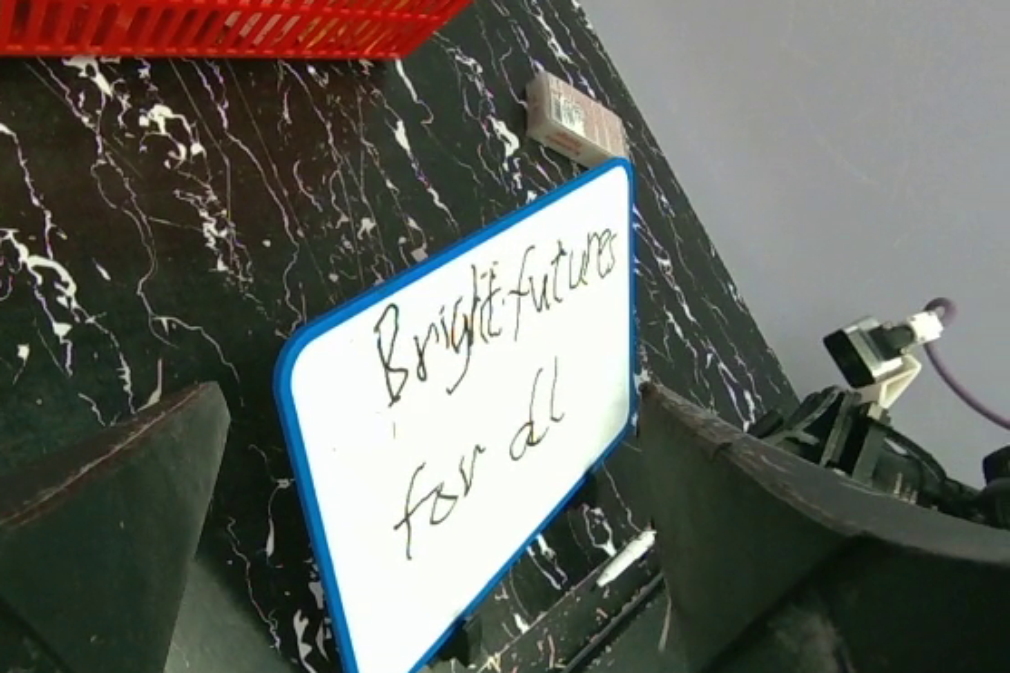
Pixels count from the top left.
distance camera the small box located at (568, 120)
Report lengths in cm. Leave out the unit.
66
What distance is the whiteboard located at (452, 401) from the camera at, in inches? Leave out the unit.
14
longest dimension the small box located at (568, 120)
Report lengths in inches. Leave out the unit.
5
